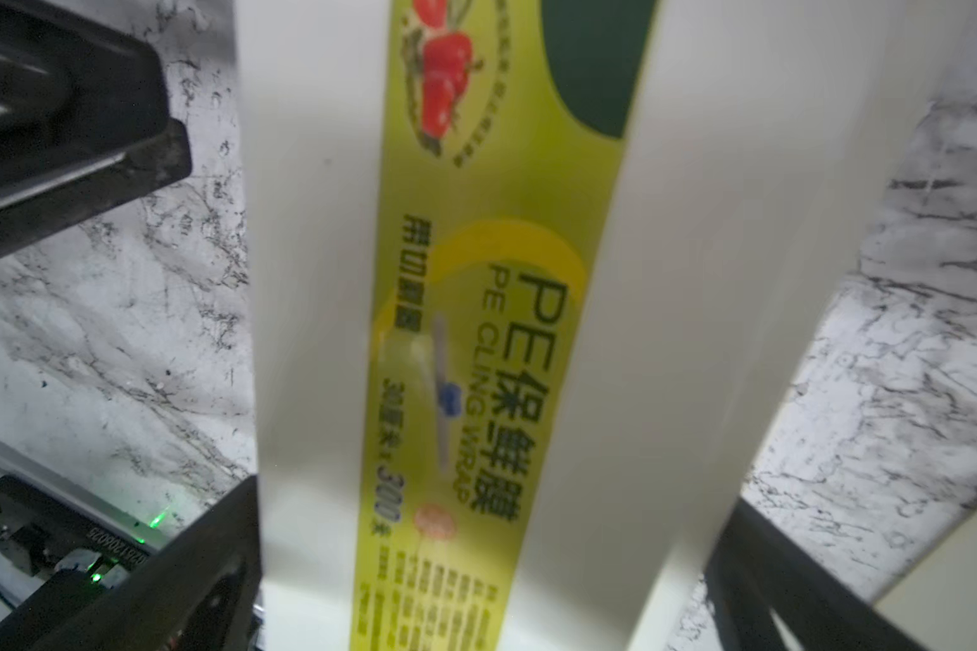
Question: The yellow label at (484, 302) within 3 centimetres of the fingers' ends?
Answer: no

